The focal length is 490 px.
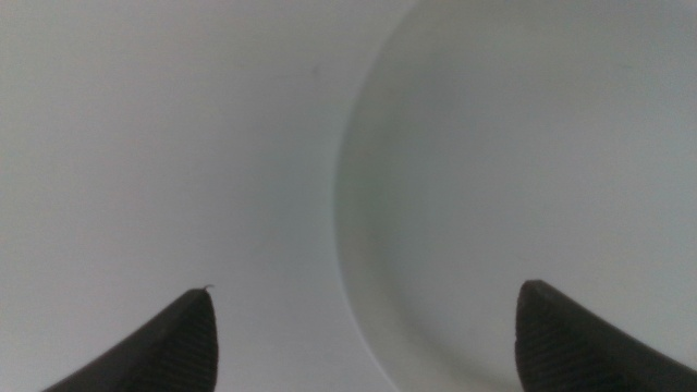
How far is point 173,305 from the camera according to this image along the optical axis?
0.108m

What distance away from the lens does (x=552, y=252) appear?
7.56 inches

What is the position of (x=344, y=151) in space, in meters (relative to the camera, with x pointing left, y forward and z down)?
(0.001, 0.180, -0.016)

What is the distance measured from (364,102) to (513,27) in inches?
2.40

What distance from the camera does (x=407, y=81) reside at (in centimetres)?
17.7

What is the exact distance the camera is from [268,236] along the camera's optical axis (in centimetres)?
18.2

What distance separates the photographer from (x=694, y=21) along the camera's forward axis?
0.186 m

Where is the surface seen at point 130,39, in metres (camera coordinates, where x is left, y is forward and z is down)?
(0.075, 0.171, -0.054)

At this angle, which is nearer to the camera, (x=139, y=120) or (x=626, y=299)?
(x=139, y=120)

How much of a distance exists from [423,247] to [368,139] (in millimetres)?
46

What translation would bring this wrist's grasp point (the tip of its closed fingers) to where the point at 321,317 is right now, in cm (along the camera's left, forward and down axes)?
(1.4, 6.8, 1.5)

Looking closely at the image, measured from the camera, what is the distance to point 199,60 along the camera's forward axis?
174 mm

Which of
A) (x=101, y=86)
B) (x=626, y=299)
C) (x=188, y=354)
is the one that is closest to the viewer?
(x=188, y=354)

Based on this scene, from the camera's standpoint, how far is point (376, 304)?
7.41 inches

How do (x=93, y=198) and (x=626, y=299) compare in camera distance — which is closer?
(x=93, y=198)

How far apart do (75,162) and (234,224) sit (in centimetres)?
5.9

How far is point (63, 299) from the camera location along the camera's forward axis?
0.587 feet

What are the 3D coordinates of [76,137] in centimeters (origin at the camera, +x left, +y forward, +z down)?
(9.4, 17.3, -2.0)

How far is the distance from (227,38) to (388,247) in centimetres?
9.5

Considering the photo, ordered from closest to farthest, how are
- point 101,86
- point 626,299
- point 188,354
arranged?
point 188,354
point 101,86
point 626,299

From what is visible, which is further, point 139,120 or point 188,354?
point 139,120

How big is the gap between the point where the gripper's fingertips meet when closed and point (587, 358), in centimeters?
5.0

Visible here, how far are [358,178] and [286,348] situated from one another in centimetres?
7.1

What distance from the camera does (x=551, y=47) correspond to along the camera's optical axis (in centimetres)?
18.3

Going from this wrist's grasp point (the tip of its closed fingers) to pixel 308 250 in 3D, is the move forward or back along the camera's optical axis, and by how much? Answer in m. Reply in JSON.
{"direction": "forward", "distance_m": 0.065}

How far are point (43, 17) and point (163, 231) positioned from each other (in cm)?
8.3

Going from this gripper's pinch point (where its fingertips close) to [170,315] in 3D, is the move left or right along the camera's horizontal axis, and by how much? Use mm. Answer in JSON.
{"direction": "left", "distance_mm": 40}
